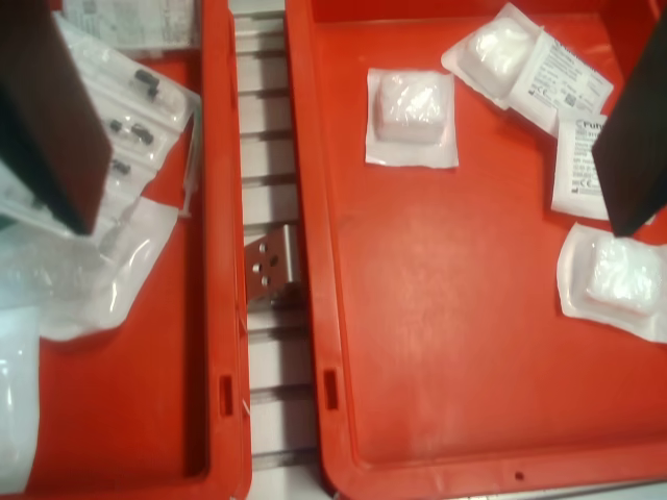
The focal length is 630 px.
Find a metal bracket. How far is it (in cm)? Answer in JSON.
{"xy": [272, 255], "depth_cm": 42.2}
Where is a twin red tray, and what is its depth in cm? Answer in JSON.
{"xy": [462, 388], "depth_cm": 41.8}
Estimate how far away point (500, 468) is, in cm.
32.7
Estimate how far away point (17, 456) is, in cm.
37.9
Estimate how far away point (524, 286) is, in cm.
44.9
